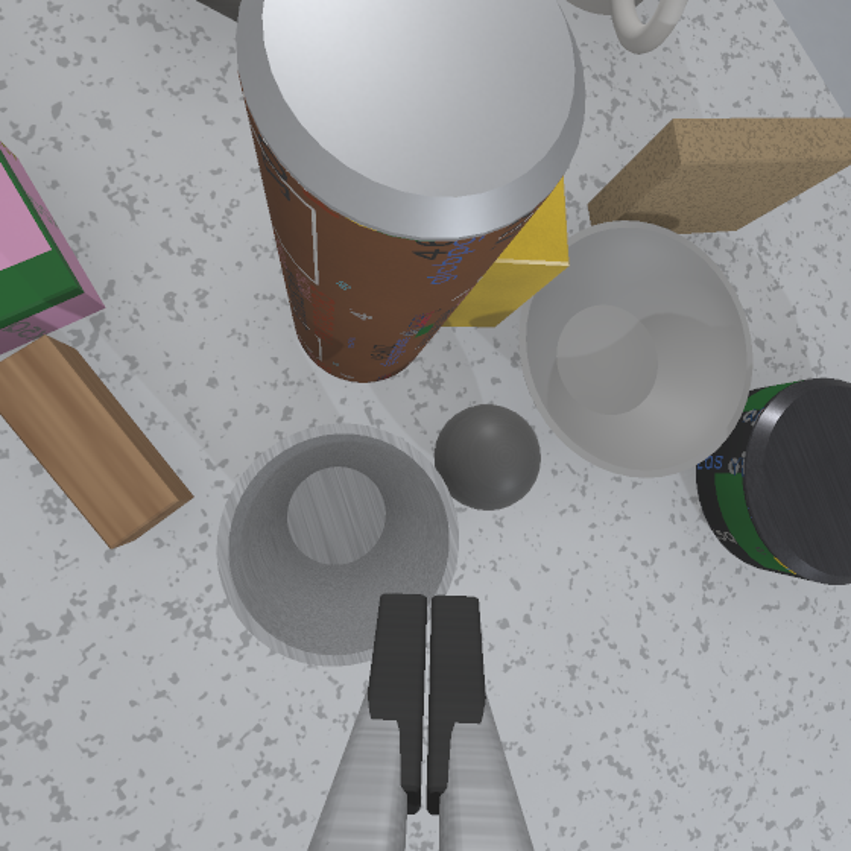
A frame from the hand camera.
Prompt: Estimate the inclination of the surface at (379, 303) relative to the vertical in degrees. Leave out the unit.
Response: 0

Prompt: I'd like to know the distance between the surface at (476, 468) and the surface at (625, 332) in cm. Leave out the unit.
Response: 11

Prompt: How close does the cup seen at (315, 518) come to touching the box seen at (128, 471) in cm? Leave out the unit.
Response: 3

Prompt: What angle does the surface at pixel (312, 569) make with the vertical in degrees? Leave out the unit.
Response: 9

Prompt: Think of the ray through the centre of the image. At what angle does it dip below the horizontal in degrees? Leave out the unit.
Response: 78

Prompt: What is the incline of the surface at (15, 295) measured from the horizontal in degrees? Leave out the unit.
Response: 0

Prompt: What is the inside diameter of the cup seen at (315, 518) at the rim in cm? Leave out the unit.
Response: 5

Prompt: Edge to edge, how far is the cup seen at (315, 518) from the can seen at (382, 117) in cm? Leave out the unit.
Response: 2

